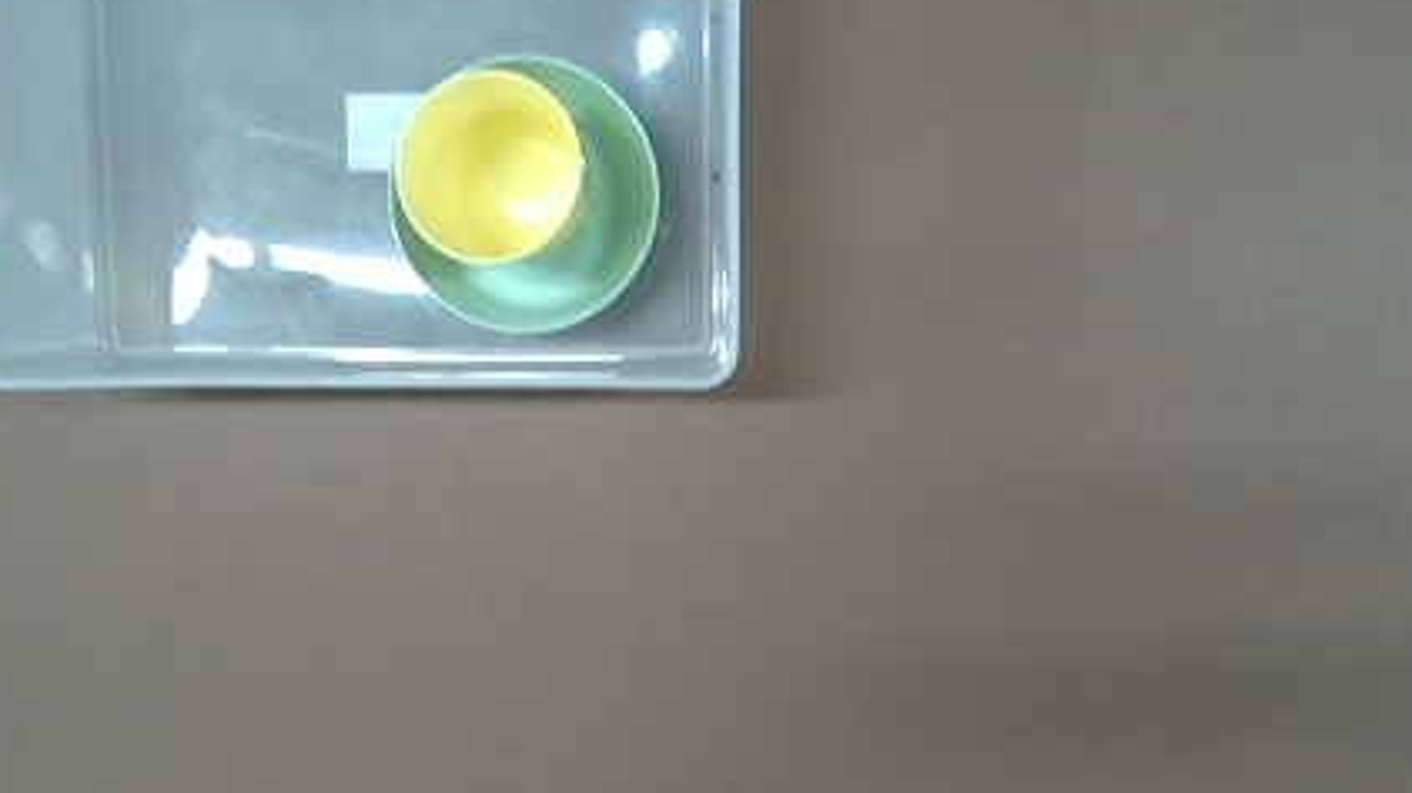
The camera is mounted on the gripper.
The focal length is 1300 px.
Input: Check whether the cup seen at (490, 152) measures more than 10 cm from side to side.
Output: no
